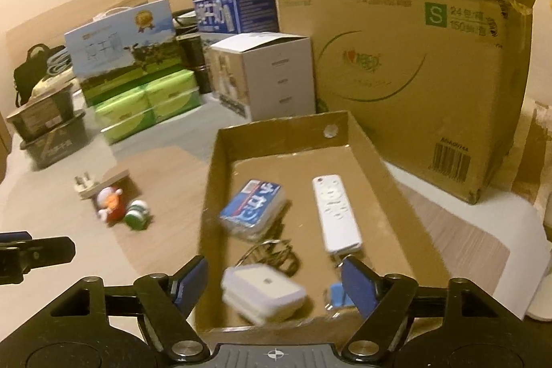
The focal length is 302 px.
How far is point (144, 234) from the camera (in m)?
0.385
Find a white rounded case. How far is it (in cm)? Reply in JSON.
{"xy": [262, 291], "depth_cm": 24.1}
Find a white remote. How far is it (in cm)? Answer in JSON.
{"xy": [336, 213], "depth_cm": 34.8}
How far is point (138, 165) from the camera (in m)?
0.536
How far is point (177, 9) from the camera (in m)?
1.566
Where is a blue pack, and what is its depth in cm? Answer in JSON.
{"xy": [252, 207], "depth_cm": 35.4}
